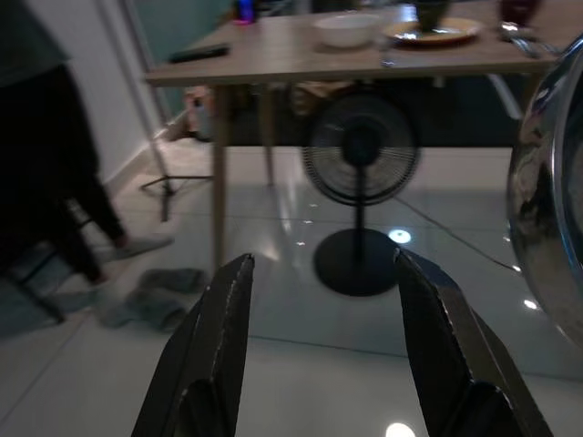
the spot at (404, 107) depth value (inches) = 32.9
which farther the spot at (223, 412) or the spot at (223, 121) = spot at (223, 121)
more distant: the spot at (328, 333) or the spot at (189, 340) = spot at (328, 333)
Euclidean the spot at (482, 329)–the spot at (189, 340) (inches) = 2.3
